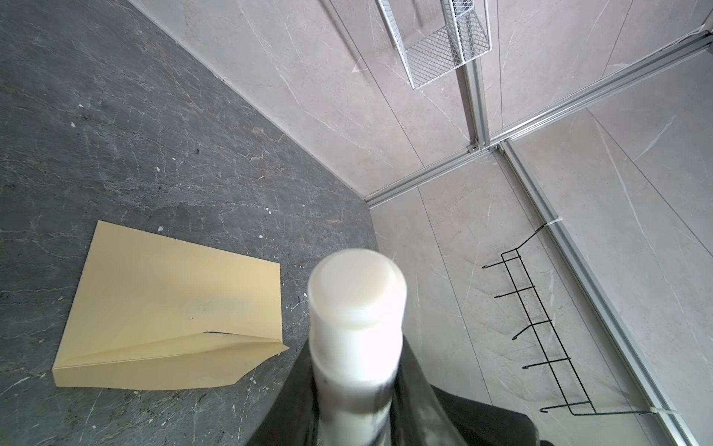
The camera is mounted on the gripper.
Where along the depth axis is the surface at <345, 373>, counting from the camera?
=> about 5.9 cm
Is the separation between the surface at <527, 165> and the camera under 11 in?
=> nope
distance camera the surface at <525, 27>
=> about 51.4 cm
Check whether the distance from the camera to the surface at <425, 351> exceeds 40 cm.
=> yep
